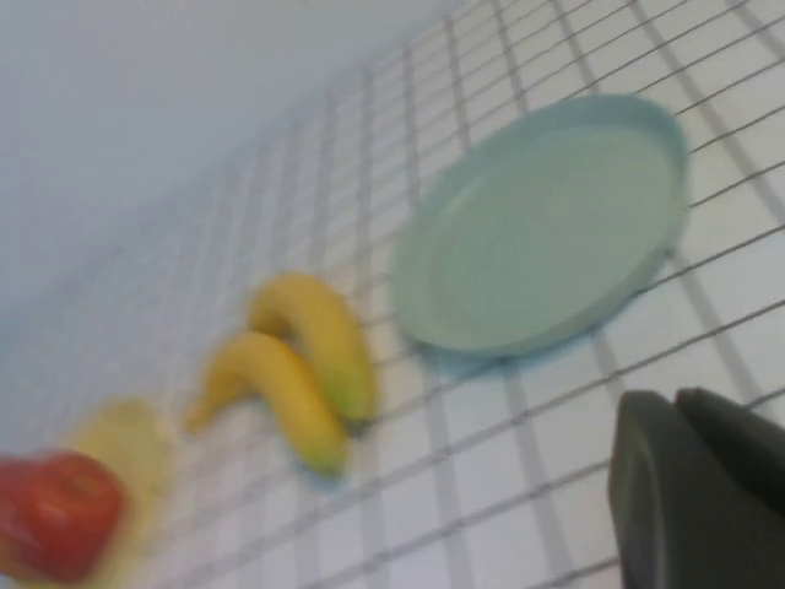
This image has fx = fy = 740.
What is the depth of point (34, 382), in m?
0.83
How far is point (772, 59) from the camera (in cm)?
41.4
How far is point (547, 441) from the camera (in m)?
0.34
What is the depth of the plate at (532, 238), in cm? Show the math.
True span ≈ 17.9 cm
Edge pixels: (395, 312), (687, 150)
Span in the image = √((687 - 395)² + (312 - 150)²) = 334 px
Distance = focal length × true span / span in the image = 740 × 17.9 / 334 = 39.7 cm
